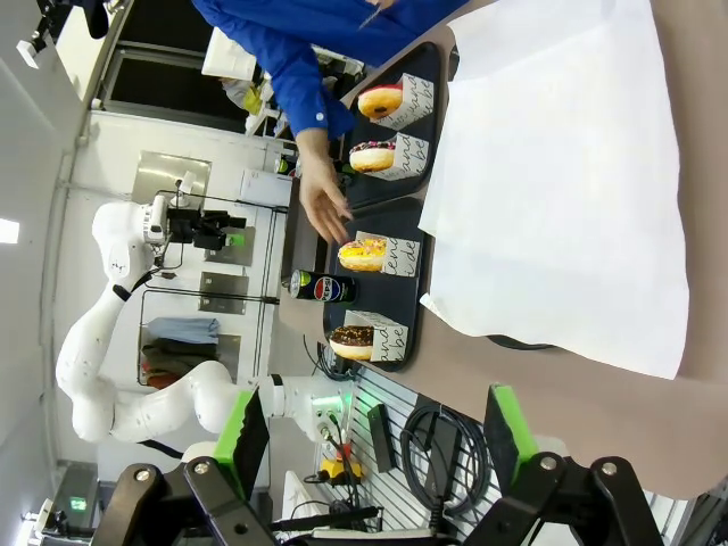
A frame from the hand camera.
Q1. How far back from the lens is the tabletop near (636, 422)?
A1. around 0.27 m

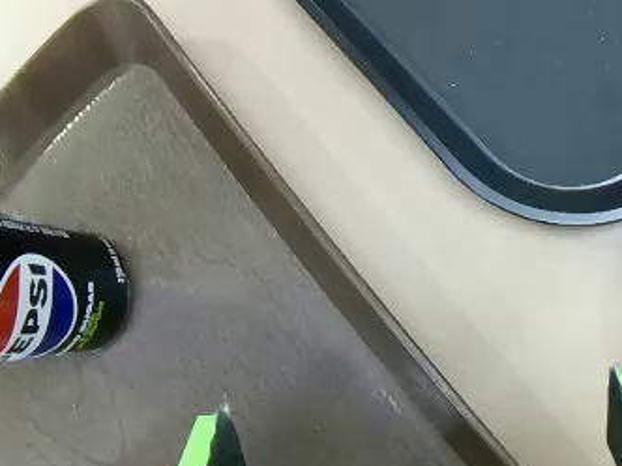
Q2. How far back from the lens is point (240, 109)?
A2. around 0.27 m

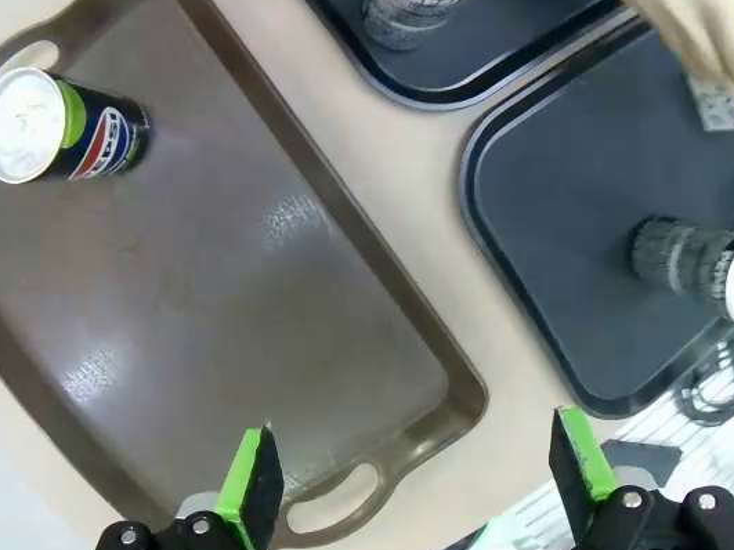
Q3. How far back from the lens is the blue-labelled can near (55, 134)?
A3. around 0.18 m

